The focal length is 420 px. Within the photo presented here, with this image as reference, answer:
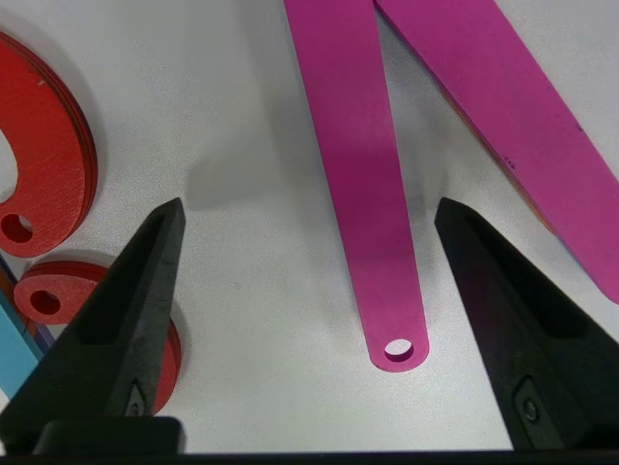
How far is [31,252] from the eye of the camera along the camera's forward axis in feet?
0.41

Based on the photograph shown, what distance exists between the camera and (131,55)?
0.11 m

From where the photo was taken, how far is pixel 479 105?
0.11 meters

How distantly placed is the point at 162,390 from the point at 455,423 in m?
0.12

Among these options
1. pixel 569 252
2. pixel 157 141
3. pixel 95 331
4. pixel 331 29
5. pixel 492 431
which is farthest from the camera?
pixel 492 431

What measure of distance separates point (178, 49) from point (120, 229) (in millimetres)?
59

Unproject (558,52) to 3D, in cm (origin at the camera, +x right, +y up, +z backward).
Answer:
(6.6, 4.8, -11.4)

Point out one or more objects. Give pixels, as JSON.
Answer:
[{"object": "red half-ring", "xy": [22, 130]}]

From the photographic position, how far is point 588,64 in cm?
11.6

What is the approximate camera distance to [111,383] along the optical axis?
0.07 meters

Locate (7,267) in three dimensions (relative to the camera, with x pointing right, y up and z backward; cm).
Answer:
(-10.3, -1.2, -13.3)

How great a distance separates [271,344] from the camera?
151 mm

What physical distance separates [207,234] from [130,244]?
0.126 feet

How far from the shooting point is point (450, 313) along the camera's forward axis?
0.488 feet

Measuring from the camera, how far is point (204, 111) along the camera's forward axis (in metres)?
0.12

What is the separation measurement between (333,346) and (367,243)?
4.9 centimetres

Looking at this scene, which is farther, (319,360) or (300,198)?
(319,360)

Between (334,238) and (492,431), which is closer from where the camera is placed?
(334,238)
